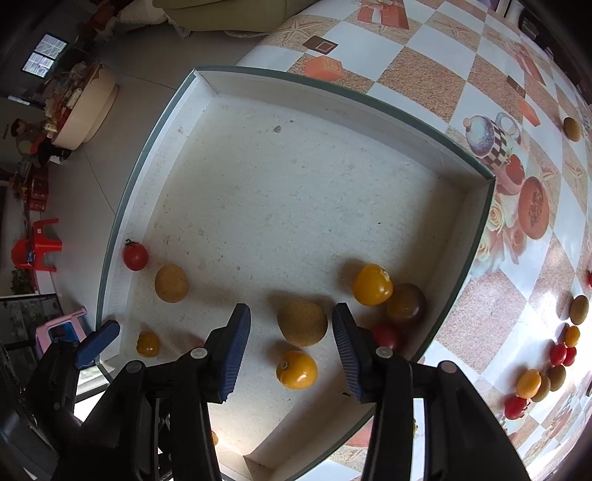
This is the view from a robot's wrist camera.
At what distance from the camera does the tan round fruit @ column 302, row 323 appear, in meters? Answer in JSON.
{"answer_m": 0.110}
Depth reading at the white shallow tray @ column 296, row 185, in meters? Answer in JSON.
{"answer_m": 0.134}
